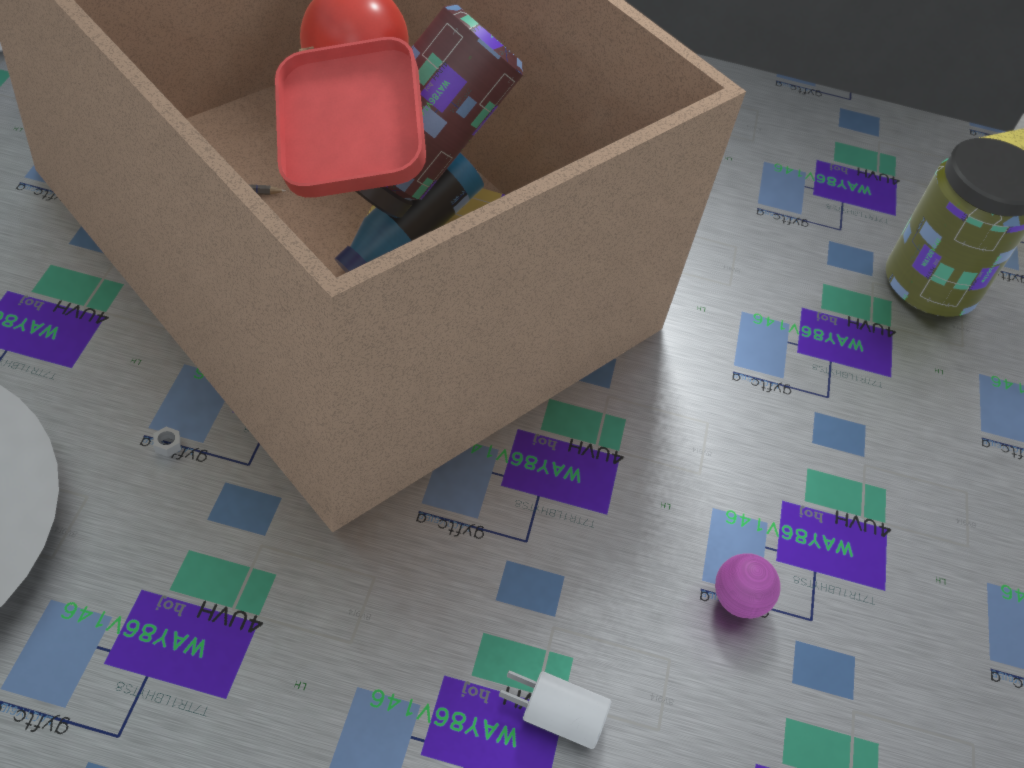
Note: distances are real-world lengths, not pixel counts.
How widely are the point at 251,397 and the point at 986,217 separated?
1.749ft

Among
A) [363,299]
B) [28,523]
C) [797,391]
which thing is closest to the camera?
[363,299]

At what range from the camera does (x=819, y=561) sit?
0.732m

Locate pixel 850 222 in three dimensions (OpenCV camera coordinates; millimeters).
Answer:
(288, -137, 945)

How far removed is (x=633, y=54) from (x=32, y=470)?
0.459 meters

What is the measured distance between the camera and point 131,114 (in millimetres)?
630

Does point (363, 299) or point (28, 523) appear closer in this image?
point (363, 299)

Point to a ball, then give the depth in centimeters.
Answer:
(747, 585), 67.2 centimeters

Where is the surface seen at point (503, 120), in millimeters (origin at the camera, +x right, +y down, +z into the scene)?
(-7, -204, 861)

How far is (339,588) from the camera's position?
0.677 metres

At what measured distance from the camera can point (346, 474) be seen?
0.660m

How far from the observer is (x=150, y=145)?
0.629m

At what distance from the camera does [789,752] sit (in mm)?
649

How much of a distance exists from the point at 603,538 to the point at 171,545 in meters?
0.271

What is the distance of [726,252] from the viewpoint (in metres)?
0.903

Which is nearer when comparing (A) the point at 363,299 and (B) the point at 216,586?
(A) the point at 363,299

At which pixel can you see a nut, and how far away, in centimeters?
(167, 435), 72.5 centimeters

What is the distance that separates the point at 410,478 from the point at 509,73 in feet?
0.878

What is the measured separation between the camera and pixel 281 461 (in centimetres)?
71.5
